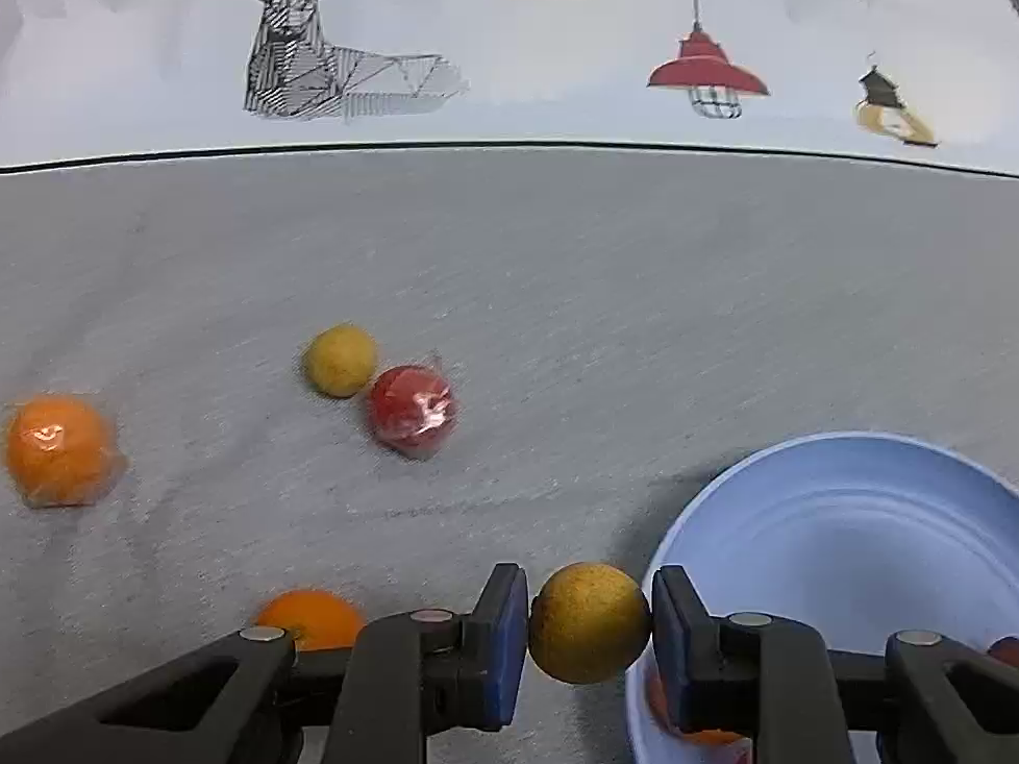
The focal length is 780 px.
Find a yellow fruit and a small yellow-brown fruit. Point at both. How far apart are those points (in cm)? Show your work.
Yellow fruit: pixel (342, 359), depth ≈ 27.4 cm
Small yellow-brown fruit: pixel (589, 622), depth ≈ 14.0 cm
Offset in the image plane ≈ 10.7 cm
Depth offset = 27.4 - 14.0 = 13.4 cm
Total distance = √(offset in the image plane² + depth offset²) = √(10.7² + 13.4²) = 17.1 cm
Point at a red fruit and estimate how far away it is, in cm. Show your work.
Position in the image: (412, 411)
Edge pixels: (411, 363), (411, 458)
Size in the image = 458 - 363 = 95 px
Actual size ≈ 3.3 cm
Distance = focal length × actual size / size in the image = 780 × 3.3 / 95 = 27.1 cm
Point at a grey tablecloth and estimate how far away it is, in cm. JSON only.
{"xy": [722, 284], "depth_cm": 35.8}
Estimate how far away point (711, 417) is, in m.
0.309
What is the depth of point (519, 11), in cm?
43.0
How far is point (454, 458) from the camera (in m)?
0.278
